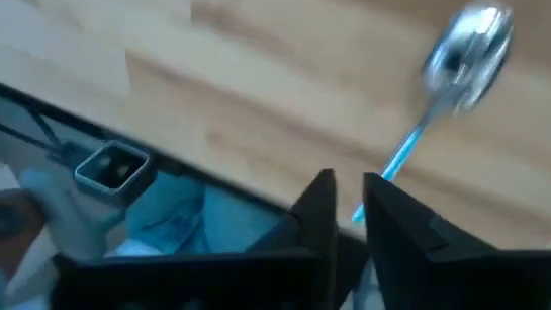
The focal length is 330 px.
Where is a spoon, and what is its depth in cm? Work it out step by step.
Pixel: (466, 58)
Edges: (422, 78), (471, 109)
Span in pixels = √((471 - 422)² + (109 - 78)²) = 58 px
Actual span ≈ 3.2 cm
Distance = focal length · actual span / span in pixels = 330 · 3.2 / 58 = 18.2 cm
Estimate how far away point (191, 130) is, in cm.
27.5
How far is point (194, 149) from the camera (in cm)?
28.9
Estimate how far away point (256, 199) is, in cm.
30.3
